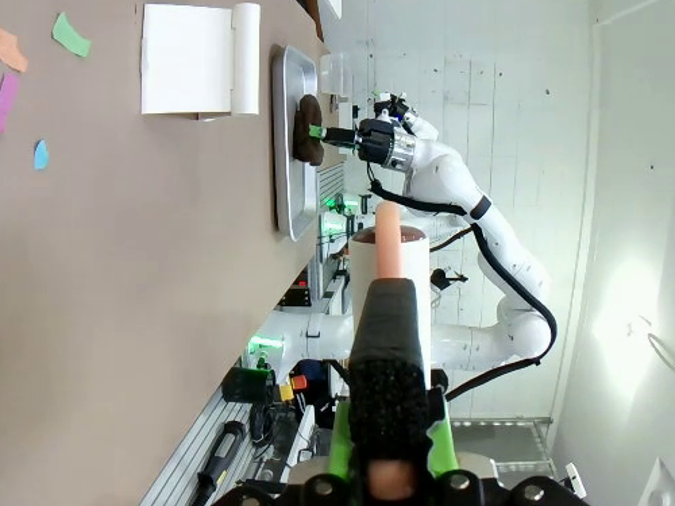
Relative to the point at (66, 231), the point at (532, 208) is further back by 3.55 meters.
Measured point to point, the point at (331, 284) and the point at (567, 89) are 2.61 meters apart.
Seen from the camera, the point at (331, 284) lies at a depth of 2.67 meters.
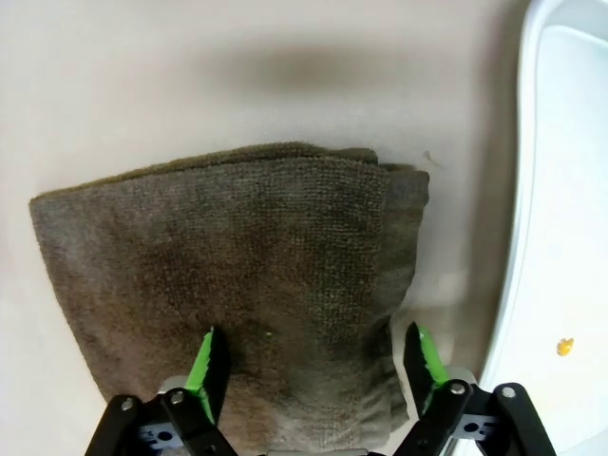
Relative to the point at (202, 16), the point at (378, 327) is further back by 0.03 meters.
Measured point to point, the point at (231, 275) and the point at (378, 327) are 0.06 meters apart.
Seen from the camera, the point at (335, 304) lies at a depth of 0.13 meters.
